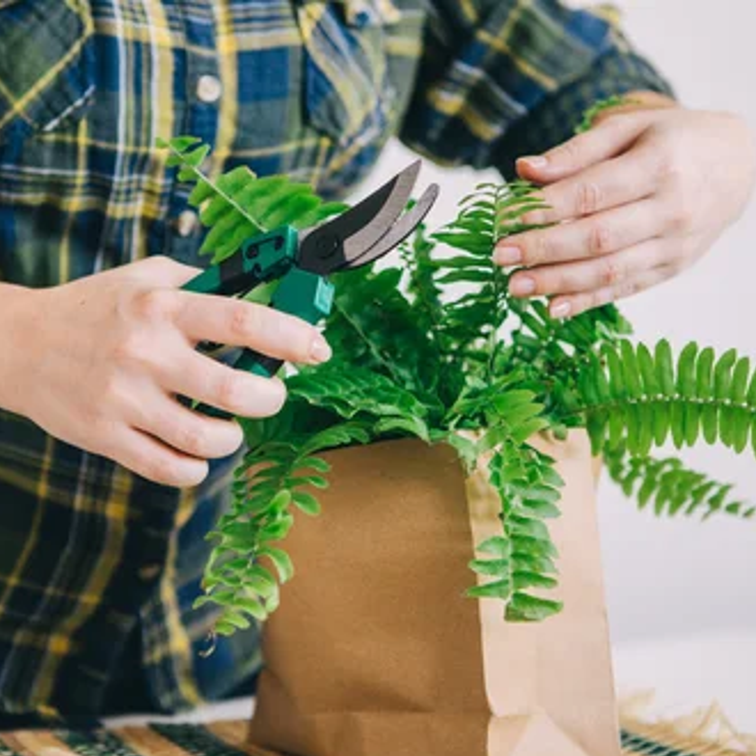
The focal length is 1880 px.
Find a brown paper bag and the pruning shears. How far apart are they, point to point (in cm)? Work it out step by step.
Brown paper bag: pixel (436, 642), depth ≈ 110.3 cm
Pruning shears: pixel (315, 260), depth ≈ 101.7 cm
Offset in the image plane ≈ 22.8 cm
Depth offset = 110.3 - 101.7 = 8.6 cm
Total distance = √(offset in the image plane² + depth offset²) = √(22.8² + 8.6²) = 24.4 cm
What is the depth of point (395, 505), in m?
1.103
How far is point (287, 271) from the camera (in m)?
1.029
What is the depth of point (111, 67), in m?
1.310
